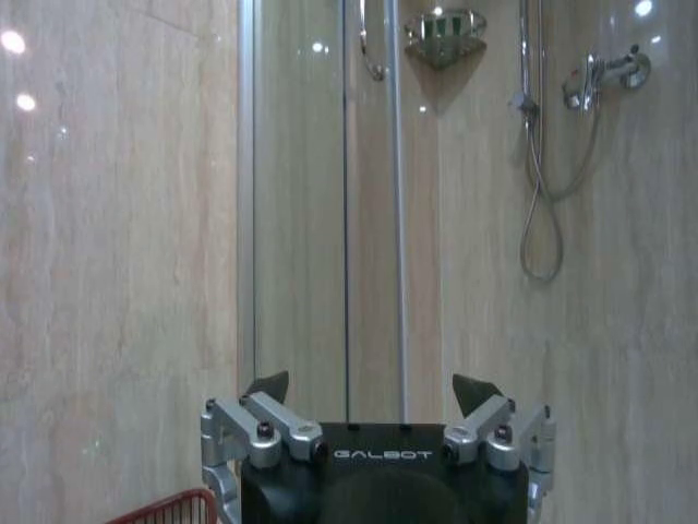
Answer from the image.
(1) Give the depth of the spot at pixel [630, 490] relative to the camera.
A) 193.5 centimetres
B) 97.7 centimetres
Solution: B
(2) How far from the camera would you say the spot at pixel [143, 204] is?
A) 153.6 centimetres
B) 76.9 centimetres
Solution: B
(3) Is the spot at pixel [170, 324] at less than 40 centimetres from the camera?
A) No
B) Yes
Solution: A
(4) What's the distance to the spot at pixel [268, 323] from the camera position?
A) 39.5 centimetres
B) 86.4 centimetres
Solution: B
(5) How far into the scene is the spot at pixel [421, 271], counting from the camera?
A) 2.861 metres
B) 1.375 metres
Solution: B
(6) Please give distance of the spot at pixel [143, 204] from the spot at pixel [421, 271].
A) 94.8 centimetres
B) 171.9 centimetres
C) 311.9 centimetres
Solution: A
